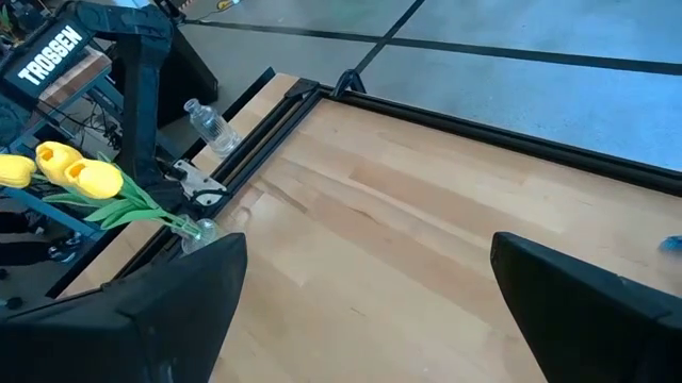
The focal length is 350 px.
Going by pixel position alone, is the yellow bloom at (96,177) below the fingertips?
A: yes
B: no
B
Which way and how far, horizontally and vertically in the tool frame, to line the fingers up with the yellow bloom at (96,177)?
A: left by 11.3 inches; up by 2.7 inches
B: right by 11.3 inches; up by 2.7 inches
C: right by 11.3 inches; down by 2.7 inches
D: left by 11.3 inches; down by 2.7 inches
D
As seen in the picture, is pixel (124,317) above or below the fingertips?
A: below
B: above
A
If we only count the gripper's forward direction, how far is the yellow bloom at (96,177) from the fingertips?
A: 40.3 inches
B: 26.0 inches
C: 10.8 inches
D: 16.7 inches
C
